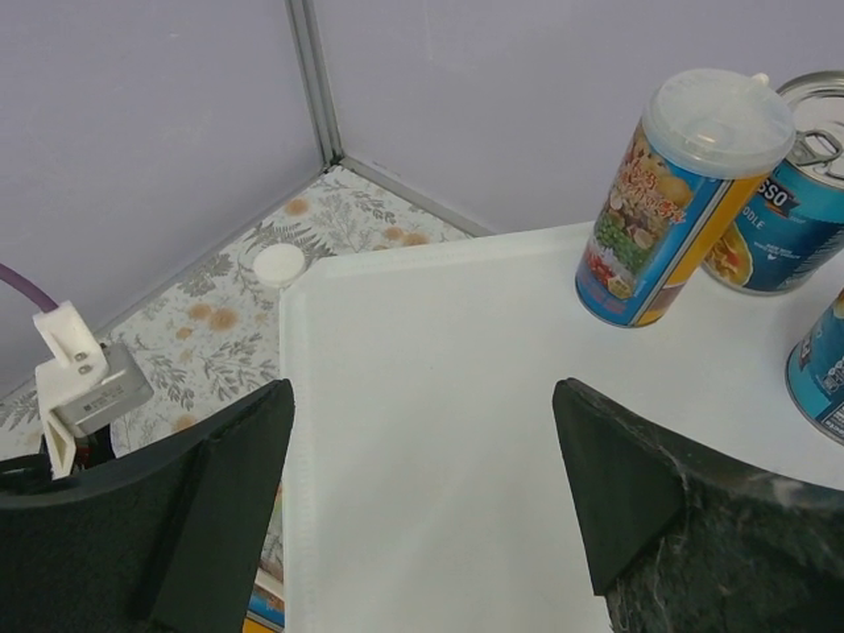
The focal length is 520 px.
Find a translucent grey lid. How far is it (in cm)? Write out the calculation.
Pixel: (719, 124)
Opposite edges: (645, 114), (794, 134)
Span in pixels = sqrt((794 - 645)^2 + (134 - 114)^2) = 150 px
Physical span: about 6.3 cm
Distance from the camera = focal length * physical span / span in pixels = 520 * 6.3 / 150 = 21.8 cm
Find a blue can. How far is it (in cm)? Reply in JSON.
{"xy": [815, 361], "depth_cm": 28.2}
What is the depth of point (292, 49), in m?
0.780
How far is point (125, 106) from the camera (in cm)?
63.4
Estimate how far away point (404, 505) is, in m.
0.265
